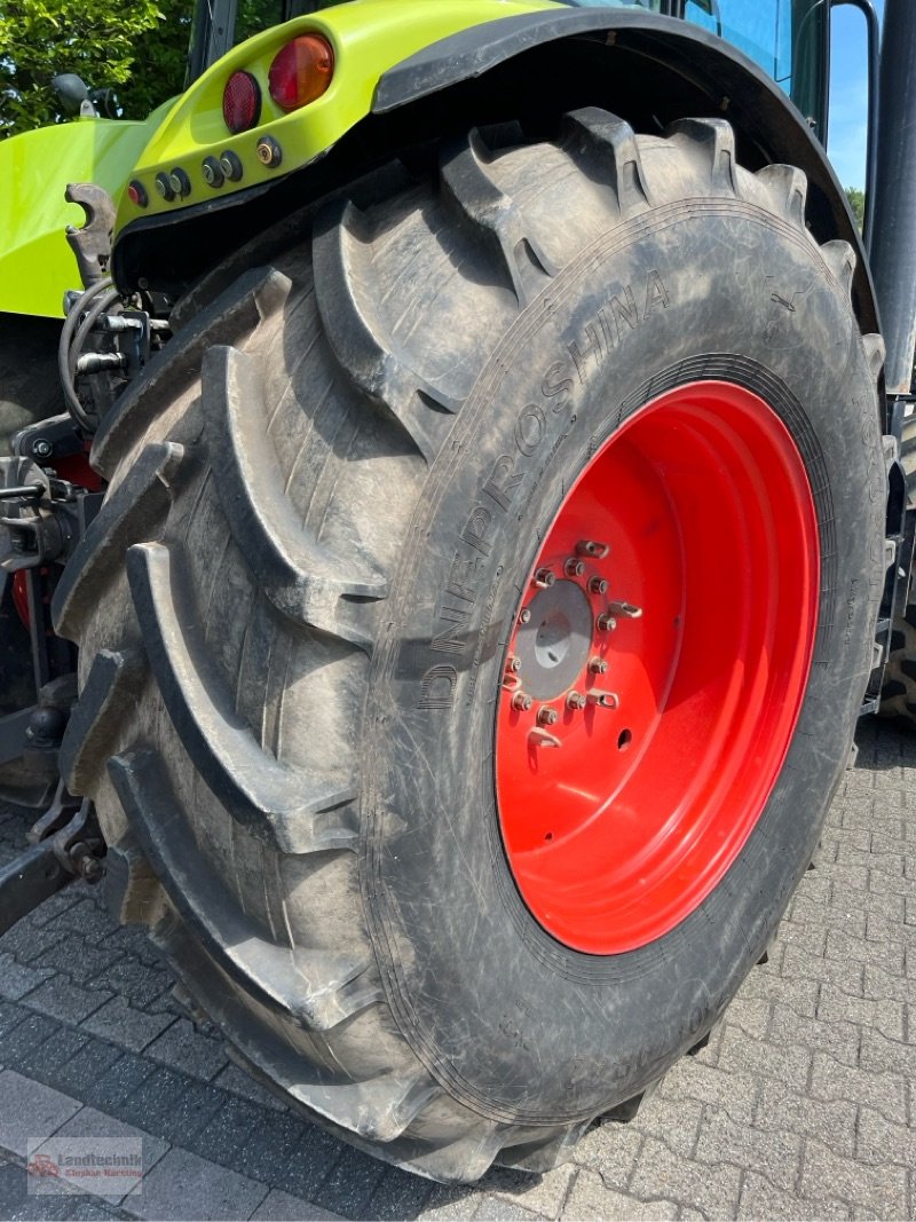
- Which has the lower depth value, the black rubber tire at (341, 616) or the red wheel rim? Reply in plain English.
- The black rubber tire, by the look of it.
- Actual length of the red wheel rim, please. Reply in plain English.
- Maybe 1.12 metres.
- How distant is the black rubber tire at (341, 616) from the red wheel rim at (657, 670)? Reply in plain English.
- roughly 1.22 metres
